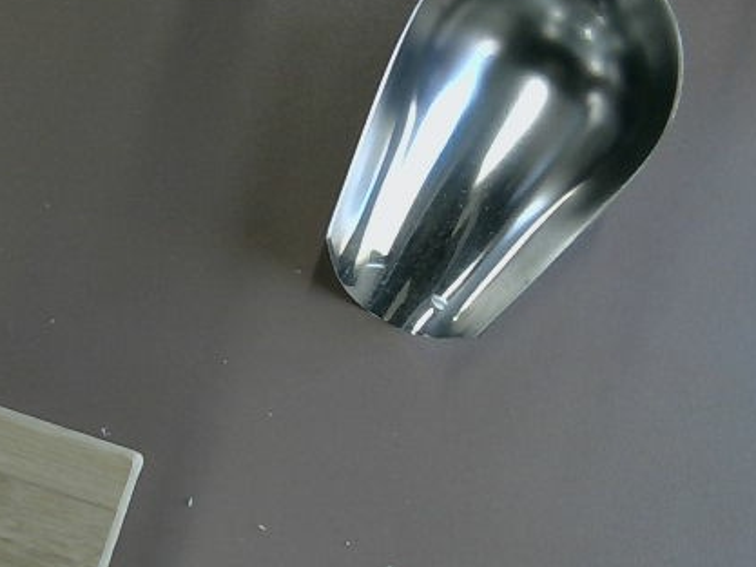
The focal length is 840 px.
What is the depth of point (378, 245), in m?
0.311
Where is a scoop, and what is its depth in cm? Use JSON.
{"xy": [530, 87], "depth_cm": 30.5}
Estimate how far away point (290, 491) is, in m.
0.325
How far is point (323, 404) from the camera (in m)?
0.325
